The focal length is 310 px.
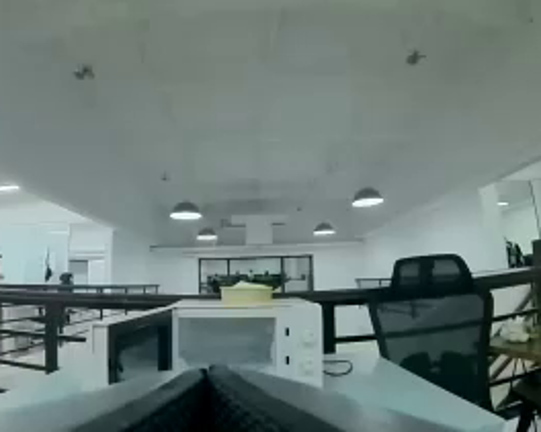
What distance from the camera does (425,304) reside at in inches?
51.35

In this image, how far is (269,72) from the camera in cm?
345.8

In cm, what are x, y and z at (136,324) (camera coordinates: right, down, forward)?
(-28.2, 23.6, 60.0)

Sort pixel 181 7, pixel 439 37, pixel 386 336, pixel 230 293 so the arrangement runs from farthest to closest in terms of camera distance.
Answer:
pixel 439 37
pixel 181 7
pixel 386 336
pixel 230 293

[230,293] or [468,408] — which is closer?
[468,408]

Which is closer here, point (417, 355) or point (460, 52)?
point (417, 355)

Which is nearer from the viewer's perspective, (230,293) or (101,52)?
(230,293)

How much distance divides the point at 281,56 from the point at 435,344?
3115 mm

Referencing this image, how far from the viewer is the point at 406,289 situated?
135.6cm

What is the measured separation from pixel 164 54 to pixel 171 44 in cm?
16.3

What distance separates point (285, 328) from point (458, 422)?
49.2 cm

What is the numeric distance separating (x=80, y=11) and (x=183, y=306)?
2.964 metres

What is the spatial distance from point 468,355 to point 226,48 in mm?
3282

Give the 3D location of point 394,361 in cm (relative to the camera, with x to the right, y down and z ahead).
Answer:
(53.7, 60.3, 123.0)

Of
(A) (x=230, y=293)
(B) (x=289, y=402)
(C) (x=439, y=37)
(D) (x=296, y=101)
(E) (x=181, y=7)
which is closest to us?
(B) (x=289, y=402)

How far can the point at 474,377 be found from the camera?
1.133 m

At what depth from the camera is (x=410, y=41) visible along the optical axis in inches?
123.06

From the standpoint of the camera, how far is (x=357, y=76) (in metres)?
3.615

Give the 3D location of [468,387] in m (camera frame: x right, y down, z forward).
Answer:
(0.844, 0.696, 1.125)

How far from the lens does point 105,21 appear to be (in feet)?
7.922

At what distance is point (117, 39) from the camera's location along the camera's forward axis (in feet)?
8.714

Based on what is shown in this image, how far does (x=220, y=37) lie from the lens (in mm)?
2917

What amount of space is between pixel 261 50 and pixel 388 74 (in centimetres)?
159.6
